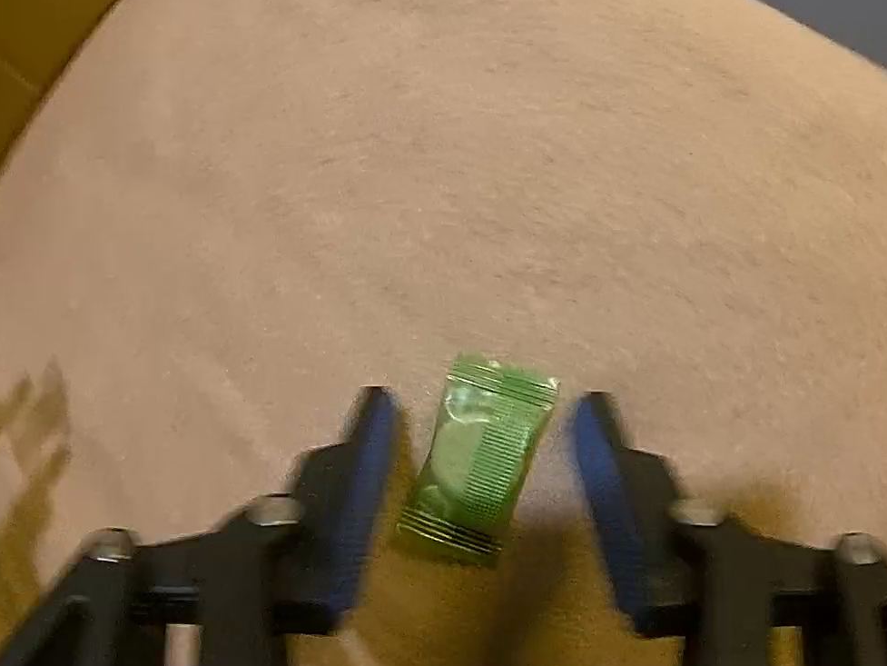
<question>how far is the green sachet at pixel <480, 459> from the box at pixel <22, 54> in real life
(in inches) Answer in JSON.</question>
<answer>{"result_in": 9.6}</answer>
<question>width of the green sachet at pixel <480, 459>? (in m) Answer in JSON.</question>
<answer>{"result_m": 0.021}</answer>
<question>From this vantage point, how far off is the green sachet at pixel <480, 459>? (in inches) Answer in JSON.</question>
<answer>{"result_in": 4.3}</answer>
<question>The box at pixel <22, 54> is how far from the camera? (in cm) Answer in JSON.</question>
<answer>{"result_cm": 16.7}</answer>
